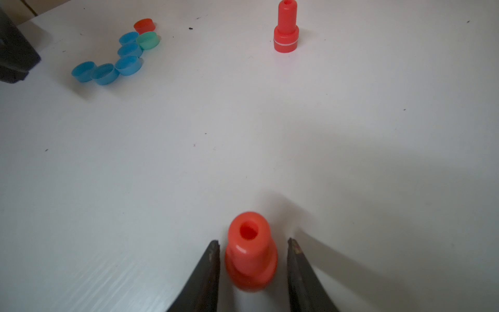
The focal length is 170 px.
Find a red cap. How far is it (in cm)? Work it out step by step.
Position in the image: (286, 31)
Edges: (276, 26), (297, 26)
Size in pixels = 297 − 276 = 21 px
Real size ≈ 2.1 cm
Distance from the camera = focal length × real size / size in pixels = 170 × 2.1 / 21 = 17.0 cm
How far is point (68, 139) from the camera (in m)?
0.160
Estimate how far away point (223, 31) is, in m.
0.233
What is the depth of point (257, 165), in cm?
13.0
